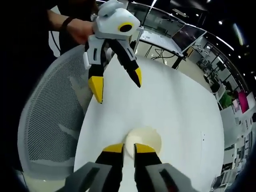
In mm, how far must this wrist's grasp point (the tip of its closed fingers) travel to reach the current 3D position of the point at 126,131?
139

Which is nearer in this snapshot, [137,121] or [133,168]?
[133,168]

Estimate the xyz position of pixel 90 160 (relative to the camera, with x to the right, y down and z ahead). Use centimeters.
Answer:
(-11.2, 17.2, 19.1)

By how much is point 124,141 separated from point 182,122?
10.98 inches

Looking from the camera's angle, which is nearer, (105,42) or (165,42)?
(105,42)

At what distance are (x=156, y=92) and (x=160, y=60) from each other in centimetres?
212.4

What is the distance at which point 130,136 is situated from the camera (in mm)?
249

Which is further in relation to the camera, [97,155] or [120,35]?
[97,155]

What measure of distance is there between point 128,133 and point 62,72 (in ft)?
0.93

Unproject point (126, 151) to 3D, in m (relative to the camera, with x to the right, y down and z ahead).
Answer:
(-0.006, 0.152, 0.229)

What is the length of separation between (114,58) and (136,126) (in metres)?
0.39

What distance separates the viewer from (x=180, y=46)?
0.36 m

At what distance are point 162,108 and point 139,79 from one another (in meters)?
0.19

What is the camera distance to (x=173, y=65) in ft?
1.87

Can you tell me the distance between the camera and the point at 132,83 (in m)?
0.36

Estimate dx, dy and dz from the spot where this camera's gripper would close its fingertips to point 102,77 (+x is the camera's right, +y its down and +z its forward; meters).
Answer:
(-0.058, -0.101, 0.017)

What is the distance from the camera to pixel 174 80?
1.507ft

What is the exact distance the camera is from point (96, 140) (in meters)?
0.23

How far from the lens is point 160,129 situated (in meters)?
0.29

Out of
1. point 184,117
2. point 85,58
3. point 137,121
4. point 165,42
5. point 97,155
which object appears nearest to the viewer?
point 85,58

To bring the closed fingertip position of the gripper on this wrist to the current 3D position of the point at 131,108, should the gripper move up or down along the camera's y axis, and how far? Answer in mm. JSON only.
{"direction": "up", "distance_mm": 35}

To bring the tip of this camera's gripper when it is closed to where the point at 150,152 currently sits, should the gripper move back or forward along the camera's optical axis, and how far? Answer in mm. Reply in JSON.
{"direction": "back", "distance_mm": 46}

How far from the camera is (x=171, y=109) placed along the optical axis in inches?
13.55

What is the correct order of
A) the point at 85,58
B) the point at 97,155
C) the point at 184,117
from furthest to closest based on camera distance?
the point at 184,117
the point at 97,155
the point at 85,58

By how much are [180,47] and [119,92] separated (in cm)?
45.9

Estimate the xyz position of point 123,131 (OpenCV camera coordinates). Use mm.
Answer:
(-17, 94, 257)

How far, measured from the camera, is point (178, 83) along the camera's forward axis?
45.5 cm
